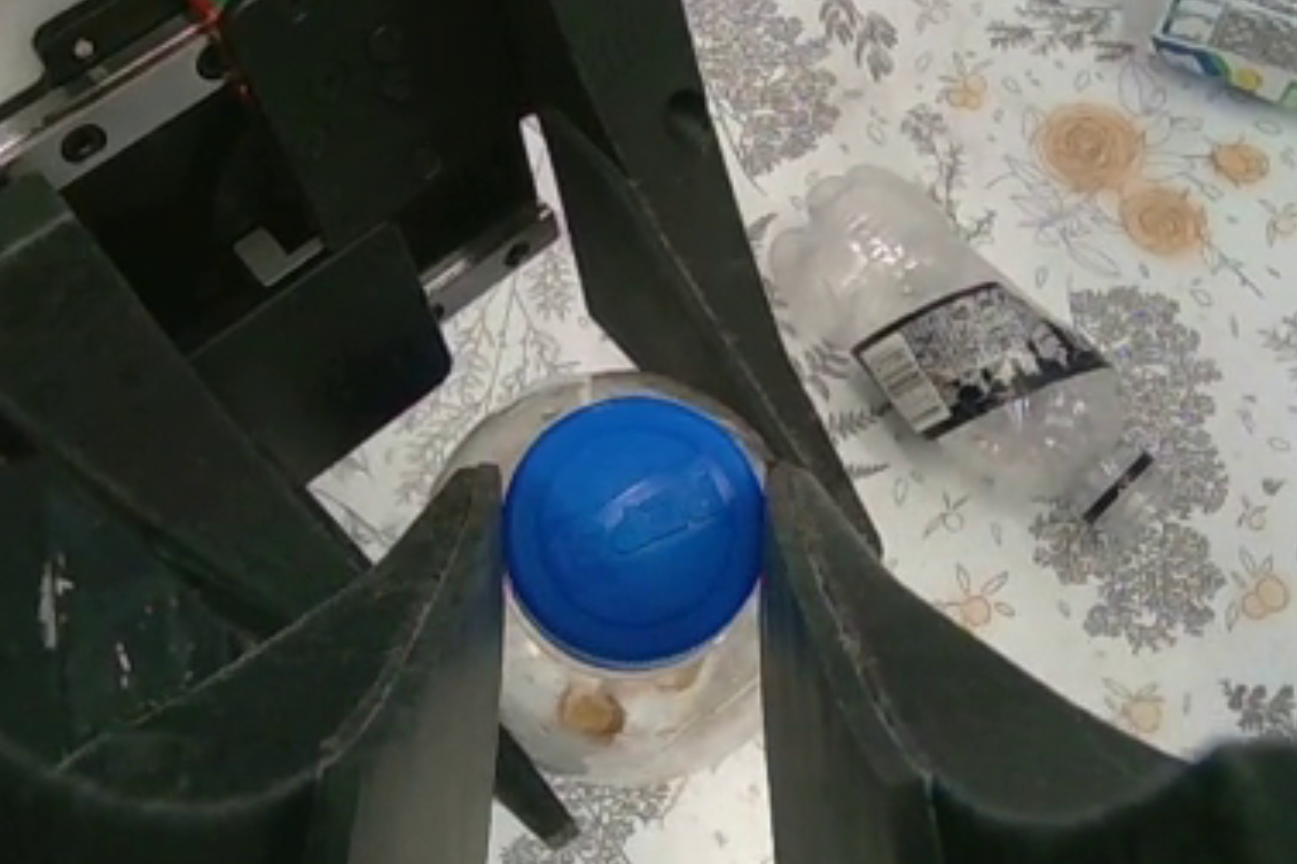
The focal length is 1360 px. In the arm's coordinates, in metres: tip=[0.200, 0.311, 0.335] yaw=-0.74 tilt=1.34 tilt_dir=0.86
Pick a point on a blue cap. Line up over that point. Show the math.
Blue cap: at (638, 497)
Going straight down, the gripper lands at: (638, 498)
Error right in the picture ~ 0.001 m
Error up in the picture ~ -0.001 m
Picture right, in the arm's axes = (cos(yaw), sin(yaw)) = (cos(-0.74), sin(-0.74)) = (0.738, -0.674)
Picture up, in the arm's axes = (-sin(yaw), cos(yaw)) = (0.674, 0.738)
Move = error right * picture right + error up * picture up = 0.001 * (0.738, -0.674) + (-0.001) * (0.674, 0.738) = (0.000, -0.001) m
Target = tip + move = (0.200, 0.311) + (0.000, -0.001) = (0.200, 0.310) m
Length of the move = sqrt(0.000**2 + (-0.001)**2) = 0.001 m
Lined up already (within 0.02 m)? 0.001 < 0.02, so yes
